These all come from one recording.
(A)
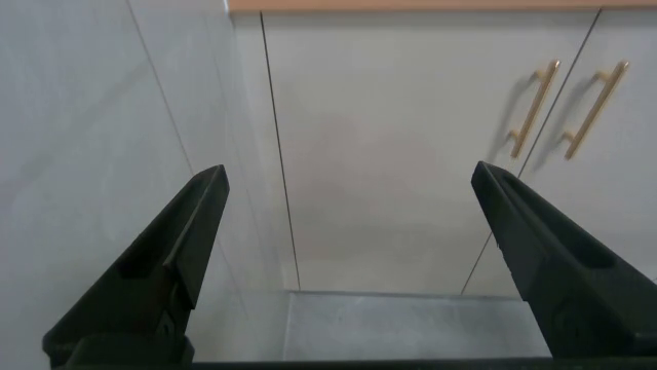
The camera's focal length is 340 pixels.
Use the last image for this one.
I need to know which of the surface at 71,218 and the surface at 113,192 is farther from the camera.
The surface at 113,192.
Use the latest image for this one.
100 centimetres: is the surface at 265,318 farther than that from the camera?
No.
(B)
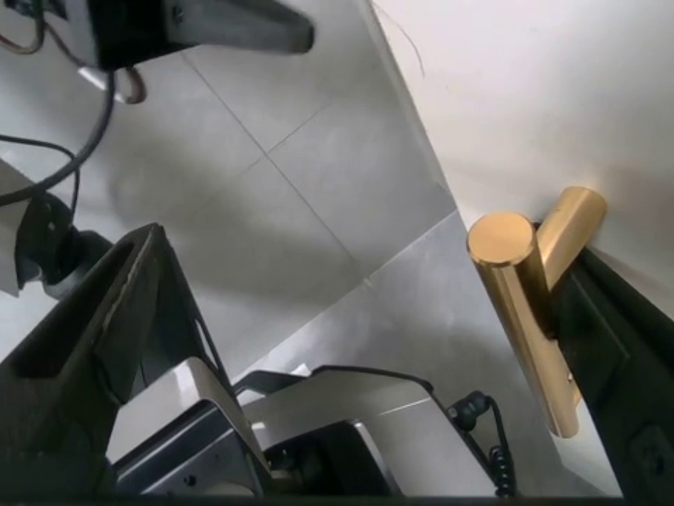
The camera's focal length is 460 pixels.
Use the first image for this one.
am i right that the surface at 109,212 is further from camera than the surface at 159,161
No.
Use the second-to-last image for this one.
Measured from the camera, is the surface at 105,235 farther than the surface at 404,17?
No.
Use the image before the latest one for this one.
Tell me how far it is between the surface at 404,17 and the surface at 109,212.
31.8 centimetres.
